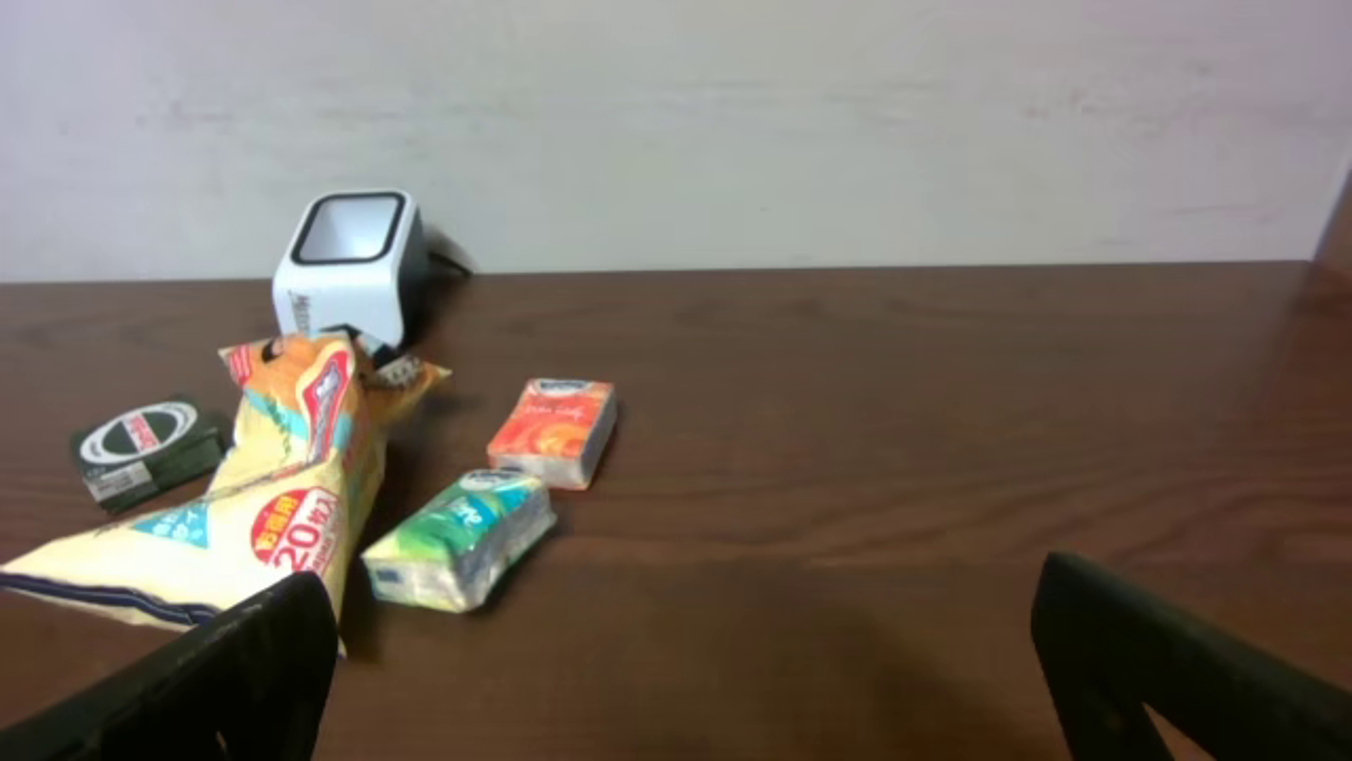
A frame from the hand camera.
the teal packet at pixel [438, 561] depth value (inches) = 11.0
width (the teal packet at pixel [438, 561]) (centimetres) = 4.6
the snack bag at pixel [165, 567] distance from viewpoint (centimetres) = 25.9
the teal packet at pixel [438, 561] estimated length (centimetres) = 8.2
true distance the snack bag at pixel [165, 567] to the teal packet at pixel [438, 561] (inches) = 3.9
